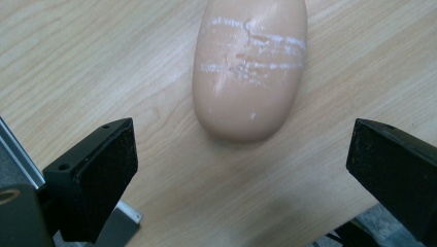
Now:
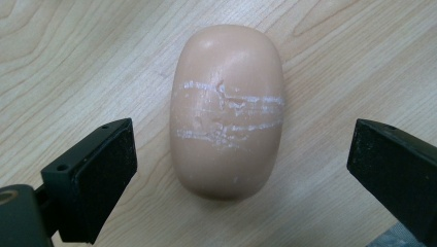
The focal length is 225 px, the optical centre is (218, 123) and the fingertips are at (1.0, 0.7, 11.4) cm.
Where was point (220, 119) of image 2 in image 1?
[244, 55]
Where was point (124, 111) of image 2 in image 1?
[150, 54]
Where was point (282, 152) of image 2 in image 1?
[299, 105]
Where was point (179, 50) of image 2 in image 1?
out of view
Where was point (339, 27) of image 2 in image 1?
out of view
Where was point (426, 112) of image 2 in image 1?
out of view
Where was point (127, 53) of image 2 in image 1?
out of view
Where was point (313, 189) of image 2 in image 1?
[326, 145]
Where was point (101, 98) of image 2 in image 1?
[131, 38]
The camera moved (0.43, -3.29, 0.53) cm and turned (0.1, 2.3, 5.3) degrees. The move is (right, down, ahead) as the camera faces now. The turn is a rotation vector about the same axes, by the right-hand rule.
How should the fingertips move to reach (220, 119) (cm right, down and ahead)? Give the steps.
Match in image 1: (244, 55)
Lens distortion: small
Without the rotation = (244, 55) rotated by (-0.1, -2.3, -5.3) degrees = (229, 54)
Shift in y = 54 - 119 = -65 px
Pixels from centre = 54 - 123 = -69 px
Depth = (focal length · move down - pixels from centre · move ahead) / shift = (225 · (-3.29) - (-69) · 0.53) / (-65) = (-740.25 - (-36.57)) / (-65) = -703.68 / (-65) = 10.8 cm
Right of the camera = (x - centre x) · depth / focal length = (220 - 218) · 10.8 / 225 = 0.1 cm
Down from the camera = (y - centre y) · depth / focal length = (119 - 123) · 10.8 / 225 = -0.2 cm
From the fingertips = (right, down, depth) - fingertips = (0.1, -0.2, 10.8) - (1.0, 0.7, 11.4) = (-0.9, -0.9, -0.6) cm
Between the fingers? maybe
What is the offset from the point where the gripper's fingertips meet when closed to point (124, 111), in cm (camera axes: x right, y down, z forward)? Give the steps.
Match in image 1: (150, 54)
Lens distortion: small
Without the rotation = (150, 54) rotated by (-0.1, -2.3, -5.3) degrees = (134, 61)
Shift in y = 61 - 111 = -50 px
Pixels from centre = 61 - 123 = -62 px
Depth = (focal length · move down - pixels from centre · move ahead) / shift = (225 · (-3.29) - (-62) · 0.53) / (-50) = (-740.25 - (-32.86)) / (-50) = -707.39 / (-50) = 14.1 cm
Right of the camera = (x - centre x) · depth / focal length = (124 - 218) · 14.1 / 225 = -5.9 cm
Down from the camera = (y - centre y) · depth / focal length = (111 - 123) · 14.1 / 225 = -0.8 cm
From the fingertips = (right, down, depth) - fingertips = (-5.9, -0.8, 14.1) - (1.0, 0.7, 11.4) = (-6.9, -1.5, 2.7) cm
Between the fingers? no
